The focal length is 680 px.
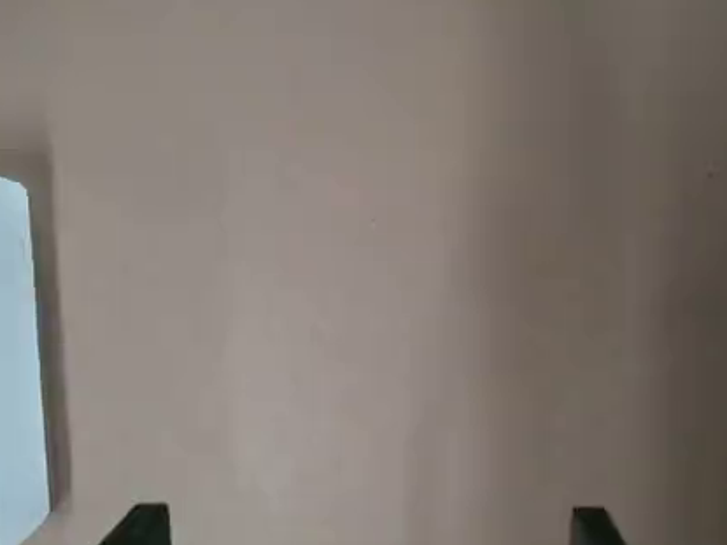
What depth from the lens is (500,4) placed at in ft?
1.930

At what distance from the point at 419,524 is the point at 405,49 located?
1.382ft

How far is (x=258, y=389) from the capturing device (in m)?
0.610

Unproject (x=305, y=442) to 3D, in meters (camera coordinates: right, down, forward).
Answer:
(-0.051, 0.152, 0.609)

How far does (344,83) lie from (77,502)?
443mm

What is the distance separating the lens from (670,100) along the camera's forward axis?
582 millimetres

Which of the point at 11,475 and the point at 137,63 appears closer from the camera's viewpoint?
the point at 11,475

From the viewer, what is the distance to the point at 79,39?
610 millimetres

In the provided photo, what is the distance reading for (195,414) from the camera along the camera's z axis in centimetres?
61.4

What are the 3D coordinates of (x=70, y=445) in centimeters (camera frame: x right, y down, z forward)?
(-26.1, 15.6, 62.1)

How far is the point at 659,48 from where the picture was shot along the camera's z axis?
0.581m

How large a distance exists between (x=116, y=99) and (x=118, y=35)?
0.177 feet

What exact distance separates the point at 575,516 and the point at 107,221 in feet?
1.827

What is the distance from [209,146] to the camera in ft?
1.989

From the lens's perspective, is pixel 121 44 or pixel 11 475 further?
pixel 121 44

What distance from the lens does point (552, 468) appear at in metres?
0.596

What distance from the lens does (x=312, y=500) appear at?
610mm

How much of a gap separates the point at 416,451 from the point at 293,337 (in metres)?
0.150

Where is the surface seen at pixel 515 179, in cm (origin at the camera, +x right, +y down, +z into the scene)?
(13.4, -8.1, 59.1)

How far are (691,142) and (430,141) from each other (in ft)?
0.754
